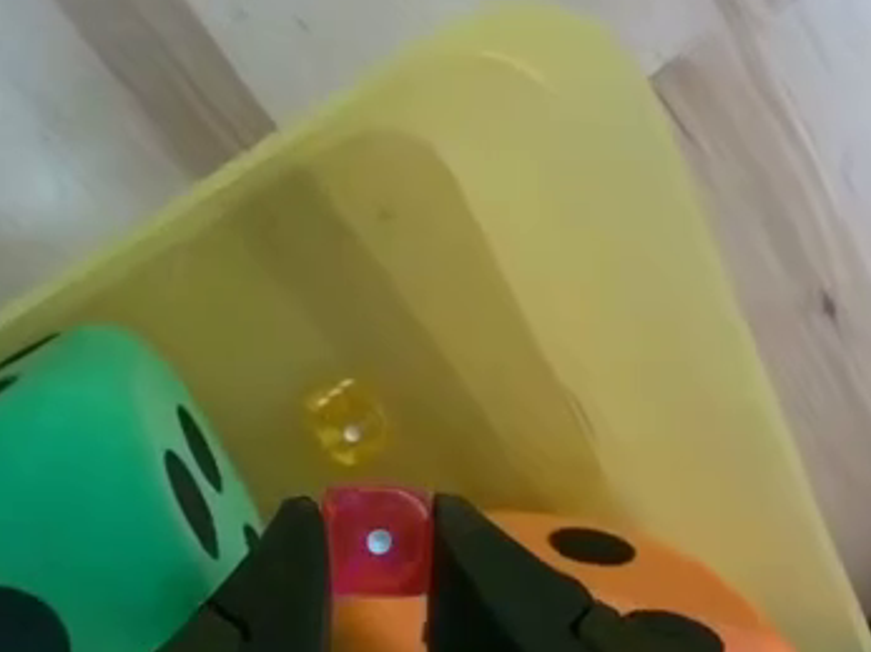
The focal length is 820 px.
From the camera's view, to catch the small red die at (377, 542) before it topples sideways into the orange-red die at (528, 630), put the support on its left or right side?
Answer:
Right
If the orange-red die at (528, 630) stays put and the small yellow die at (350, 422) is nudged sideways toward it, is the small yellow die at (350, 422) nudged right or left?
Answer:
Right
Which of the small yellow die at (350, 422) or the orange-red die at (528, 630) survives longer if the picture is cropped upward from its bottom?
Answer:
The small yellow die
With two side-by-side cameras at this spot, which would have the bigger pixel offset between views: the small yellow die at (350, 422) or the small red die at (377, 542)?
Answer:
The small red die
